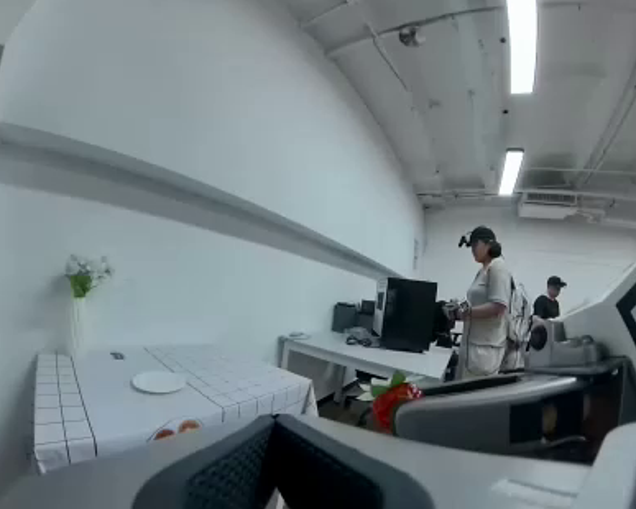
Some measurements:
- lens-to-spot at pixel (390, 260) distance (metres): 2.62
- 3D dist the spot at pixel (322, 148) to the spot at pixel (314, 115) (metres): 0.23
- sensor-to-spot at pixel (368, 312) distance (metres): 1.84
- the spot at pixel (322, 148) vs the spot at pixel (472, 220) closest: spot at pixel (322, 148)
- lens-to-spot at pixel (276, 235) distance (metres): 1.34
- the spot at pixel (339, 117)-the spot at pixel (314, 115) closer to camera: spot at pixel (314, 115)
